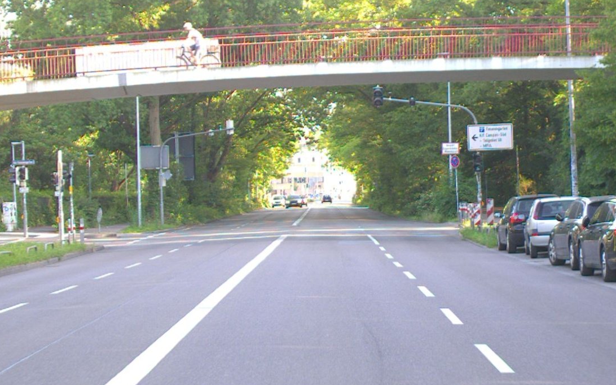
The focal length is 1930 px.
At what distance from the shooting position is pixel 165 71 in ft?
208

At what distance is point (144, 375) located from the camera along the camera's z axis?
52.3ft

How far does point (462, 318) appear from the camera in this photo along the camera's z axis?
75.7 feet

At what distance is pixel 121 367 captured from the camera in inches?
658

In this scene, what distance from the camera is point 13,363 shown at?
17645mm
